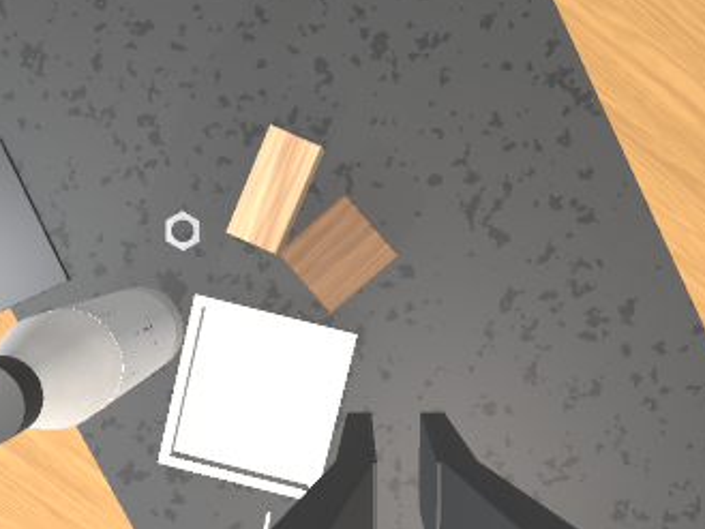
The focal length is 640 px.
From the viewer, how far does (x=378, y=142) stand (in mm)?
366

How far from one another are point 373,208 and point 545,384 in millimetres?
142

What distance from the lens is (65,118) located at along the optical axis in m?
0.369

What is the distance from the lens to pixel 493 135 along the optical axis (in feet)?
1.193

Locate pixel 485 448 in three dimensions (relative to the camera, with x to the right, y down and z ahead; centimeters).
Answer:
(7.8, 10.9, 37.6)

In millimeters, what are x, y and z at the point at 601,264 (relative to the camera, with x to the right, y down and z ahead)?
(140, 0, 367)

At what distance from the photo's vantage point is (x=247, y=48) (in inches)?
14.33

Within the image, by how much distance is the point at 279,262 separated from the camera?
372 mm

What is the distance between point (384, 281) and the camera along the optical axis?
37.1 cm

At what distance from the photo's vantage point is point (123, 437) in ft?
1.251

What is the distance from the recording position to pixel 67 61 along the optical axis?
367 mm

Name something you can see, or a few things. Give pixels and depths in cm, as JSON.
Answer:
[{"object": "tray", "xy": [256, 395], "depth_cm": 37.4}, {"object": "block", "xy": [337, 253], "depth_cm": 34.2}, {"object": "bottle", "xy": [63, 367], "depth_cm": 24.6}, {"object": "nut", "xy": [174, 230], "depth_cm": 36.8}]

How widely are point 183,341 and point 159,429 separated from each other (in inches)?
2.20
